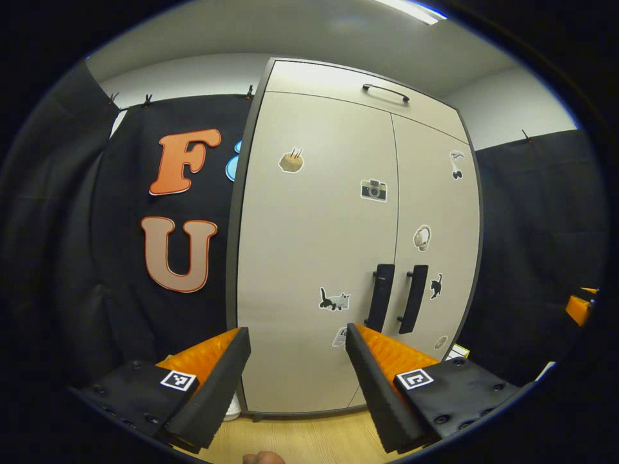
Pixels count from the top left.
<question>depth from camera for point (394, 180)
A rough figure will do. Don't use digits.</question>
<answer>Thirteen inches</answer>
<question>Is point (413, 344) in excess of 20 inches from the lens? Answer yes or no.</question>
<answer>No</answer>
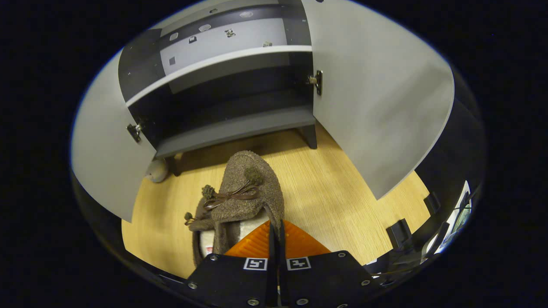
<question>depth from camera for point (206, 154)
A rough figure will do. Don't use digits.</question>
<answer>Seventeen inches</answer>
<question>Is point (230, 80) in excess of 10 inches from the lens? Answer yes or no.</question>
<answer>Yes</answer>
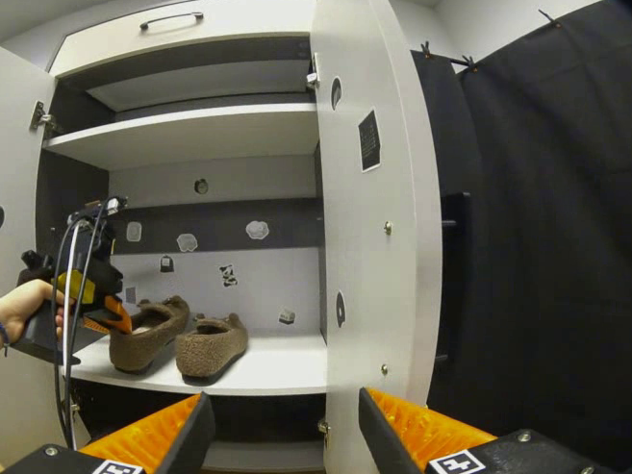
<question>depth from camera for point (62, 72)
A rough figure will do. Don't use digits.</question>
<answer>Thirteen inches</answer>
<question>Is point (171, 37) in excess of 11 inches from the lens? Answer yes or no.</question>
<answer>Yes</answer>
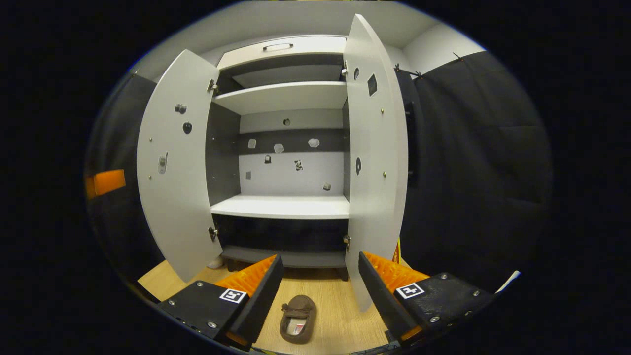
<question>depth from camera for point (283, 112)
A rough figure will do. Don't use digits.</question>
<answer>Twenty-seven inches</answer>
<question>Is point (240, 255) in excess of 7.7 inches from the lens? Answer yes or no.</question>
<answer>Yes</answer>
